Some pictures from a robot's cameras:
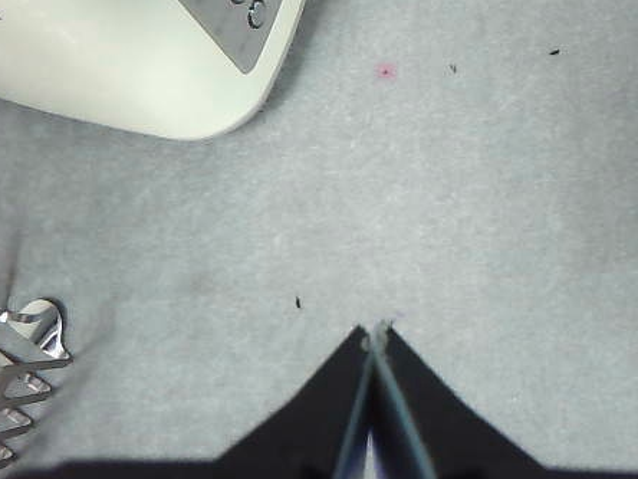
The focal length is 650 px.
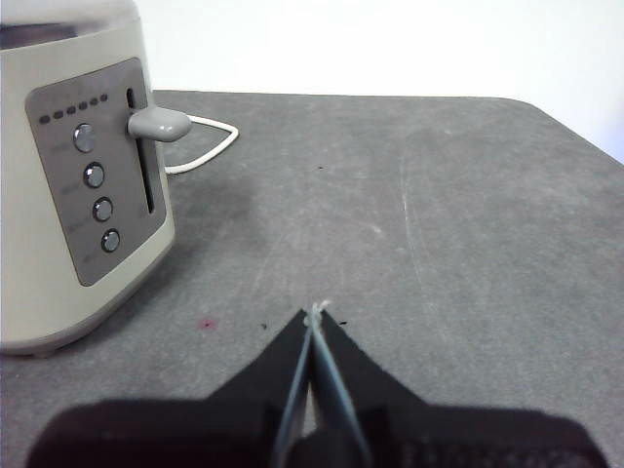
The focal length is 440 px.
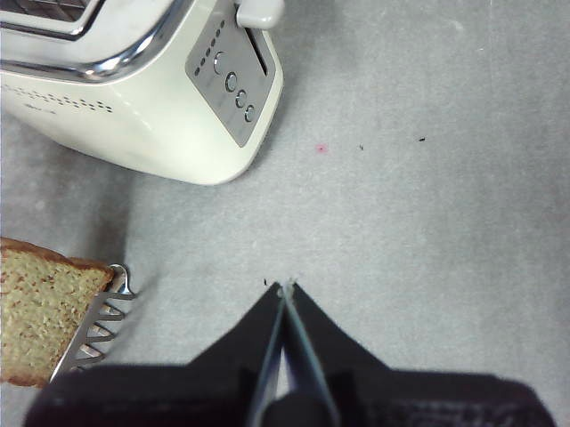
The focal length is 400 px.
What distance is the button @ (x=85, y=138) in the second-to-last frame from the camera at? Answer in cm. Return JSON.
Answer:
{"result_cm": 22.1}
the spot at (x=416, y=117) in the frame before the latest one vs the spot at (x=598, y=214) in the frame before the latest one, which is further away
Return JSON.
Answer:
{"result": "spot at (x=416, y=117) in the frame before the latest one"}
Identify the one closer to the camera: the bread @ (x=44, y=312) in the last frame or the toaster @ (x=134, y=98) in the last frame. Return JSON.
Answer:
{"result": "toaster"}
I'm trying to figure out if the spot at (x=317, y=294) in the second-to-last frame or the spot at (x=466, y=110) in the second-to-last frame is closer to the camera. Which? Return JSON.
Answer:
{"result": "spot at (x=317, y=294) in the second-to-last frame"}
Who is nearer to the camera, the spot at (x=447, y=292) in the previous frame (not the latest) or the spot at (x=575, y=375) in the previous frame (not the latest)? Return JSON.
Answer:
{"result": "spot at (x=575, y=375) in the previous frame (not the latest)"}
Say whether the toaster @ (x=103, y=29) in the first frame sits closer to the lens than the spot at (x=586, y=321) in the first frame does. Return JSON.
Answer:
{"result": true}
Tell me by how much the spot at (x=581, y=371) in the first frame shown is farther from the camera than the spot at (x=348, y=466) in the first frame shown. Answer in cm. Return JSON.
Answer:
{"result_cm": 19.9}
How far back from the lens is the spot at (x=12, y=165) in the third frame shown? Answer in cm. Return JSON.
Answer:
{"result_cm": 45.0}
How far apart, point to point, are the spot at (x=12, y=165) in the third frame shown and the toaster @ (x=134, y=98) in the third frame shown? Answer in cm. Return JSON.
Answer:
{"result_cm": 30.9}
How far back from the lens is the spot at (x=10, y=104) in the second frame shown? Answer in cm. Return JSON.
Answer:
{"result_cm": 18.2}
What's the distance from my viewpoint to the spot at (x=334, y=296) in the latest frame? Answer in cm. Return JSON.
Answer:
{"result_cm": 32.9}
